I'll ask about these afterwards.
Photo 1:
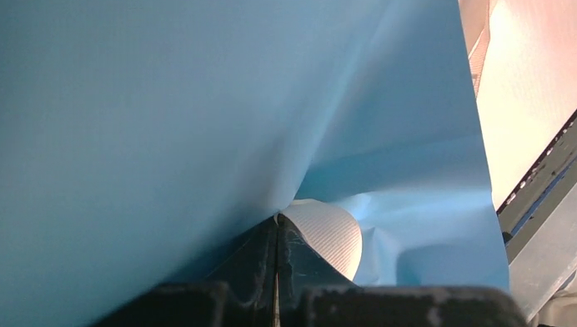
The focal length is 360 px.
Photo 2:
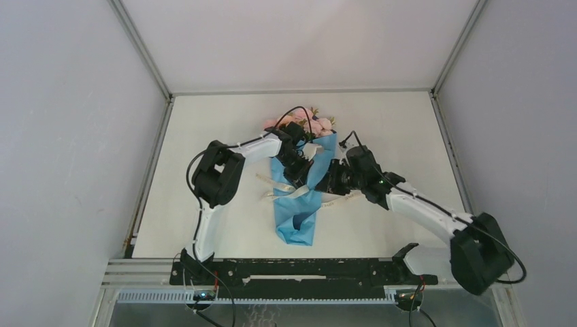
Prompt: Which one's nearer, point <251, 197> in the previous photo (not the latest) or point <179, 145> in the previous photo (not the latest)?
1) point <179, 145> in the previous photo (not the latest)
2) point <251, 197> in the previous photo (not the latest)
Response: 1

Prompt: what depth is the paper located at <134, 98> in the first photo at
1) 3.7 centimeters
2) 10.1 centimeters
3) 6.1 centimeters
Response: 2

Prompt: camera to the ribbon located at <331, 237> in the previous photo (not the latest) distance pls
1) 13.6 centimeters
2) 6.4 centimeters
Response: 1

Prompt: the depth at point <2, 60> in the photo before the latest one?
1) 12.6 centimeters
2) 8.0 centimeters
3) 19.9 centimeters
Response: 2

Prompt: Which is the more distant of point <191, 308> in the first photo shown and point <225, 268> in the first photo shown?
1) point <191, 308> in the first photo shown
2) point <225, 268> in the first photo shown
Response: 2

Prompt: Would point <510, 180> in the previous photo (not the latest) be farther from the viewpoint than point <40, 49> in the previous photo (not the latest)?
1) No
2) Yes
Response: 2

